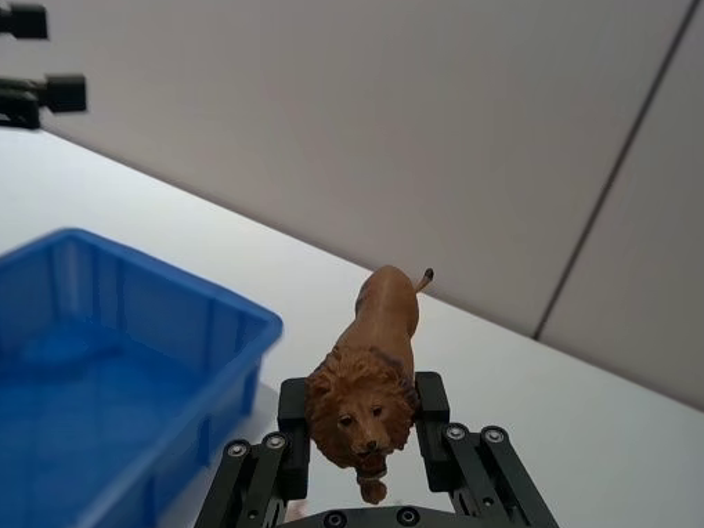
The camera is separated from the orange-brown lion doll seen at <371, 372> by 0.16 m.
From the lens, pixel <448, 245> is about 0.53 m away.
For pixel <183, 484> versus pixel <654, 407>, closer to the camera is pixel <183, 484>.
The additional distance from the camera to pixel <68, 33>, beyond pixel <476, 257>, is 0.10 m.
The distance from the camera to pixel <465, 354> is 0.48 m.
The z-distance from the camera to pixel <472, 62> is 0.45 m.
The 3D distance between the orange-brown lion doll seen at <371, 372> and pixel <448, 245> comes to 0.38 m.
